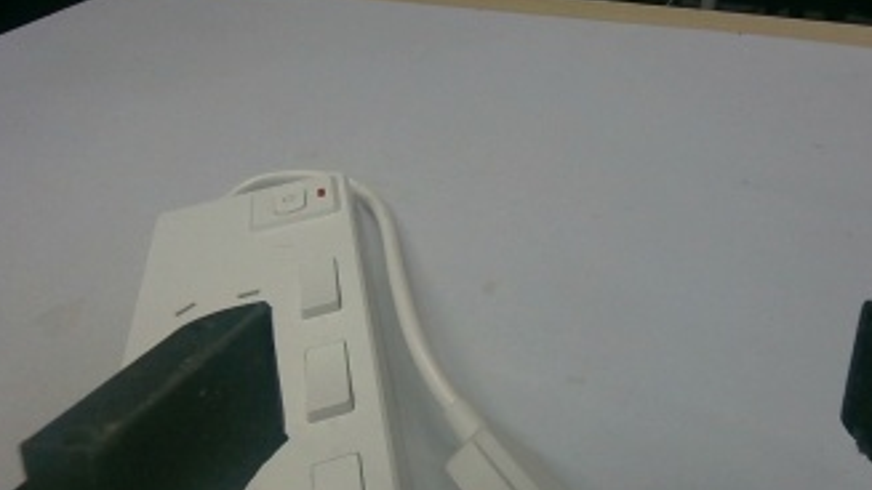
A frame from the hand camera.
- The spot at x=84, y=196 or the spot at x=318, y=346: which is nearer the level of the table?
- The spot at x=84, y=196.
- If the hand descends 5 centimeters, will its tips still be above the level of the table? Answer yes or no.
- Yes.
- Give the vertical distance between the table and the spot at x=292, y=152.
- About 0.0 centimeters.
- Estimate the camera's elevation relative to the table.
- About 17.1 centimeters.
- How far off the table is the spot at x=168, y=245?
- About 2.3 centimeters.
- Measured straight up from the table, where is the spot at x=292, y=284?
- About 2.5 centimeters.
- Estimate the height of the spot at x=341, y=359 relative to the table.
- About 2.7 centimeters.
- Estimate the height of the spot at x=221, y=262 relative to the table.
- About 2.4 centimeters.
